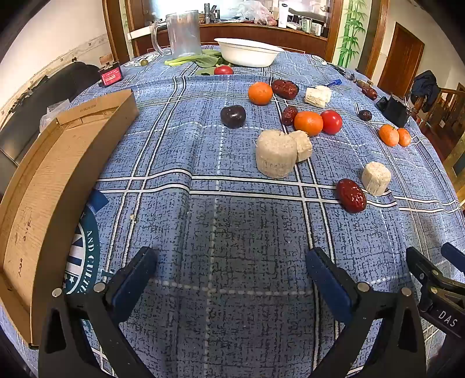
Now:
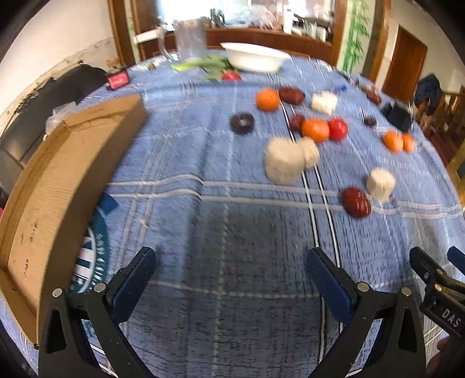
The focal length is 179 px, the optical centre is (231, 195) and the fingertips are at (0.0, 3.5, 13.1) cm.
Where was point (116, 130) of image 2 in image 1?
[108, 125]
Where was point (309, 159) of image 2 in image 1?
[302, 152]
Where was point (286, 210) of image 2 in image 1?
[278, 204]
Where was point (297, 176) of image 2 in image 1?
[289, 169]
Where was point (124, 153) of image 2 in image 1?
[115, 149]
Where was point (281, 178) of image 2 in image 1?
[272, 171]
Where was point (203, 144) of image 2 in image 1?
[194, 138]
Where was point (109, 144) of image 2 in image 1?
[100, 140]
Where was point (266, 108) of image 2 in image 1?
[258, 101]
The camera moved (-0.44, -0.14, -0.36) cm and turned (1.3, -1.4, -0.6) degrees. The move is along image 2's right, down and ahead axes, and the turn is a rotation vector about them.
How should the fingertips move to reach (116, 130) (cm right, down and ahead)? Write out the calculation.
Same point in image 1: (108, 125)
Lens distortion: too large to triangulate
Depth ≈ 15.2 cm
Right of the camera ≈ -12.2 cm
Down from the camera ≈ -7.0 cm
Offset = (right, down, depth) − fingertips = (-12.2, -7.0, 15.2) − (0.0, 3.5, 13.1) = (-12.2, -10.5, 2.1) cm
Would the fingertips close on that exact spot? no
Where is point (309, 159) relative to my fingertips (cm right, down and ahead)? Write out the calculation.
Same point in image 1: (302, 152)
Lens distortion: small
Without the rotation = (302, 152) rotated by (-1.3, 1.4, 0.6) degrees = (307, 157)
Shift in x = 307 − 309 = -2 px, too small to triangulate
Depth ≈ 14.3 cm
Right of the camera ≈ 6.8 cm
Down from the camera ≈ -3.1 cm
Offset = (right, down, depth) − fingertips = (6.8, -3.1, 14.3) − (0.0, 3.5, 13.1) = (6.8, -6.6, 1.2) cm
Would the fingertips close on that exact spot? no
